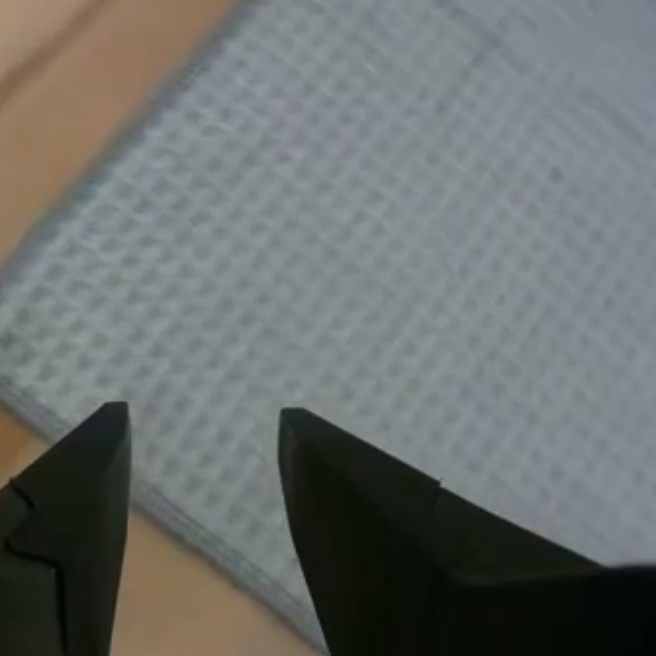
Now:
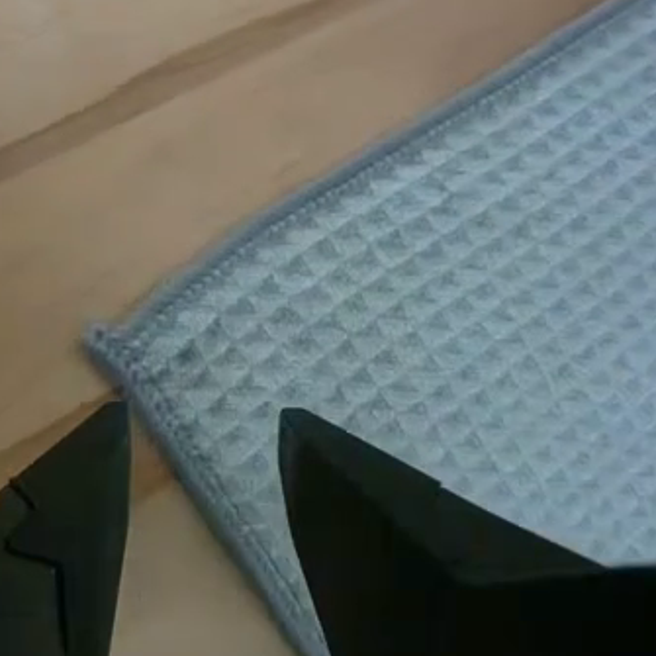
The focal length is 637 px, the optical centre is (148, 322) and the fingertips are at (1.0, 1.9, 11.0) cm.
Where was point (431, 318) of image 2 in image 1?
[198, 249]
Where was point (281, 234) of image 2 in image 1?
[52, 229]
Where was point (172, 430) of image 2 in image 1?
[16, 398]
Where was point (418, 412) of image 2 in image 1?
[209, 326]
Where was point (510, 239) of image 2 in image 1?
[242, 171]
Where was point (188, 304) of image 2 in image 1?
out of view
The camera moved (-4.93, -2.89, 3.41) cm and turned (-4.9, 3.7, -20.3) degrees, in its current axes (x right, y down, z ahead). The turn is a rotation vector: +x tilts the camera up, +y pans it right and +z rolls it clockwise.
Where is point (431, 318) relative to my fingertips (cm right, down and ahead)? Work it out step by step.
In image 1: (198, 249)
Lens distortion: small
With the camera's turn undone = (198, 249) rotated by (4.9, -3.7, 20.3) degrees = (190, 210)
Disparity in x = 190 - 431 = -241 px
Pixels from centre = 190 - 148 = 42 px
Depth = (focal length * move right - pixels from centre * move ahead) / disparity = (637 * (-4.93) - 42 * 3.41) / (-241) = (-3140.41 - 143.22) / (-241) = -3283.63 / (-241) = 13.6 cm
Right of the camera = (x - centre x) * depth / focal length = (431 - 148) * 13.6 / 637 = 6.0 cm
Down from the camera = (y - centre y) * depth / focal length = (318 - 322) * 13.6 / 637 = -0.1 cm
From the fingertips = (right, down, depth) - fingertips = (6.0, -0.1, 13.6) - (1.0, 1.9, 11.0) = (5.0, -2.0, 2.6) cm
Would the fingertips close on that exact spot? no
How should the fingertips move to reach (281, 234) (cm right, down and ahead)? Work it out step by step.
In image 1: (52, 229)
Lens distortion: small
With the camera's turn undone = (52, 229) rotated by (4.9, -3.7, 20.3) degrees = (57, 136)
Disparity in x = 57 - 281 = -224 px
Pixels from centre = 57 - 148 = -91 px
Depth = (focal length * move right - pixels from centre * move ahead) / disparity = (637 * (-4.93) - (-91) * 3.41) / (-224) = (-3140.41 - (-310.31)) / (-224) = -2830.1 / (-224) = 12.6 cm
Right of the camera = (x - centre x) * depth / focal length = (281 - 148) * 12.6 / 637 = 2.6 cm
Down from the camera = (y - centre y) * depth / focal length = (234 - 322) * 12.6 / 637 = -1.7 cm
From the fingertips = (right, down, depth) - fingertips = (2.6, -1.7, 12.6) - (1.0, 1.9, 11.0) = (1.6, -3.6, 1.6) cm
Would the fingertips close on that exact spot? no
